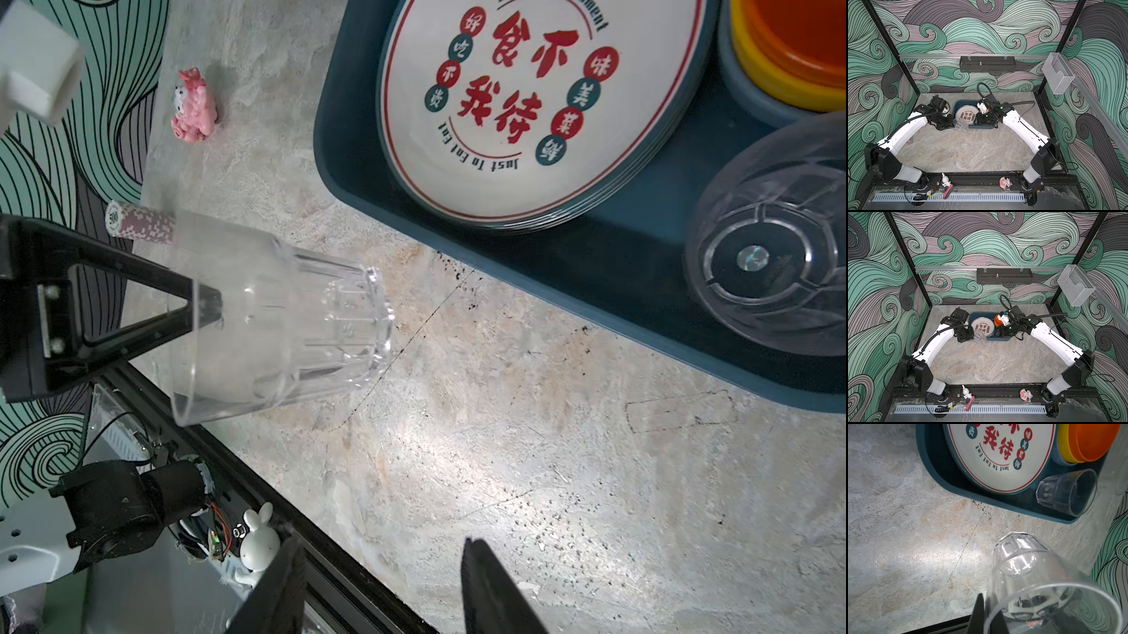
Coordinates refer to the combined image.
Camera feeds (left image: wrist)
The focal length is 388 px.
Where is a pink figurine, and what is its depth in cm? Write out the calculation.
Position in the image: (194, 111)
Opposite edges: (174, 103), (216, 108)
Apparent size = sqrt((216 - 174)^2 + (108 - 103)^2) = 42 px
True size: about 4.6 cm
Depth = focal length * true size / apparent size = 388 * 4.6 / 42 = 42.5 cm
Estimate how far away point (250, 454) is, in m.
0.449
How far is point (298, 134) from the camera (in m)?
0.393
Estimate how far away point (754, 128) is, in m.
0.216
